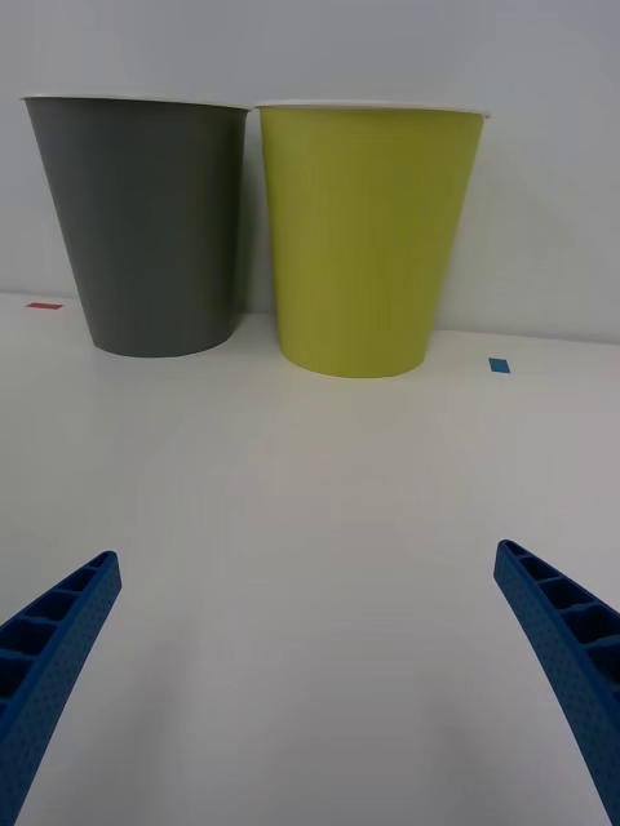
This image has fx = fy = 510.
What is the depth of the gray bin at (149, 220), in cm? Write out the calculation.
Physical size ≈ 23.1 cm
Edges: (120, 353), (136, 100)
Apparent size = √((136 − 120)² + (353 − 100)²) = 254 px
Depth = focal length × physical size / apparent size = 510 × 23.1 / 254 = 46.4 cm
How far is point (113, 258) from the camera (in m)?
0.468
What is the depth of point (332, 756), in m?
0.190
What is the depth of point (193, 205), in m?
0.459
